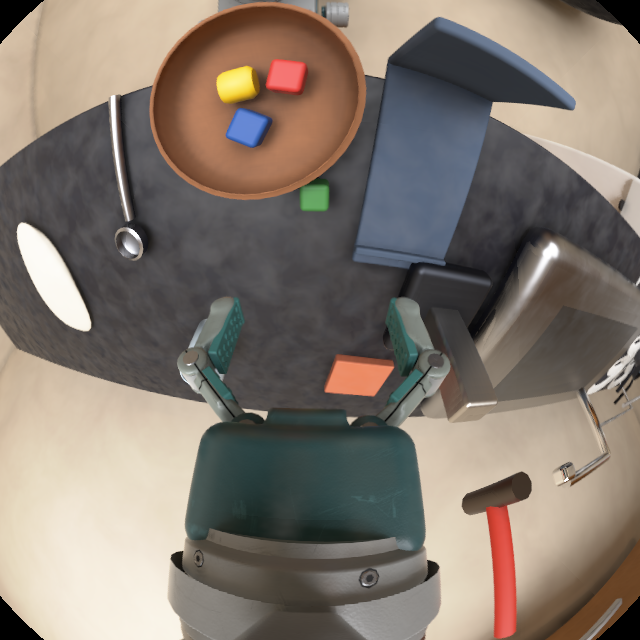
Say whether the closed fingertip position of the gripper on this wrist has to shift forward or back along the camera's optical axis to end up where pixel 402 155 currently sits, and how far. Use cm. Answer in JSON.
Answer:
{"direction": "forward", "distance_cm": 9.2}

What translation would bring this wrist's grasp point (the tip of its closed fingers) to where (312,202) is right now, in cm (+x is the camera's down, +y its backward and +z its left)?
(-10.9, -11.1, 0.5)

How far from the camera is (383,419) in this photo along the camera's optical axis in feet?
0.249

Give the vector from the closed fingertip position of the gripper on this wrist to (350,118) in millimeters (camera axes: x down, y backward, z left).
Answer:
(-186, -68, -32)

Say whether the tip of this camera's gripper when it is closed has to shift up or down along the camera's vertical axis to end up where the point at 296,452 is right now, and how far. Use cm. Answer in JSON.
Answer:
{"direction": "down", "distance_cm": 3.6}

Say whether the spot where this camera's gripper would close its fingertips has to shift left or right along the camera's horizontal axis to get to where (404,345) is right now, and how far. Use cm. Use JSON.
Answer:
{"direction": "right", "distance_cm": 3.6}

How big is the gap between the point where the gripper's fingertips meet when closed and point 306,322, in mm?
276

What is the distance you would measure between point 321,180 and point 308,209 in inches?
1.40

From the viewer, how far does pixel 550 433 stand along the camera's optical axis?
821mm

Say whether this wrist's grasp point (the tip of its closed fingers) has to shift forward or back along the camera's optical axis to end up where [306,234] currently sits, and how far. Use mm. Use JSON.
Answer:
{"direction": "forward", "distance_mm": 173}

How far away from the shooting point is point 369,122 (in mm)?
199

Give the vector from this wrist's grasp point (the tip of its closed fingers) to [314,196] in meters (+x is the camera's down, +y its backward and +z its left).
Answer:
(-0.114, -0.107, 0.003)

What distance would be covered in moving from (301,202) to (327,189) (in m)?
0.029

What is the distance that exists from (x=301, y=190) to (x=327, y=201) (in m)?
0.028

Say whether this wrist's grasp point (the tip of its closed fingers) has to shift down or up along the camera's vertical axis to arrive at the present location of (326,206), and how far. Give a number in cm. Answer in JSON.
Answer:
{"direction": "up", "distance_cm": 10.6}

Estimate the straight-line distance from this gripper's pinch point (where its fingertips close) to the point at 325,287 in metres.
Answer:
0.232

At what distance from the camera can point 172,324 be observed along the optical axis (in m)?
0.405

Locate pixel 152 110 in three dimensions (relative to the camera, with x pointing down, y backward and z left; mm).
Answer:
(-194, -141, 155)

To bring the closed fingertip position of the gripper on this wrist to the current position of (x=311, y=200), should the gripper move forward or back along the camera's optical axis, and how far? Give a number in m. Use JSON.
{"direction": "forward", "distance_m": 0.110}

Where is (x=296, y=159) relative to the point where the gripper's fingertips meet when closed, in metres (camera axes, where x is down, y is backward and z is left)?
(-0.160, -0.107, 0.022)
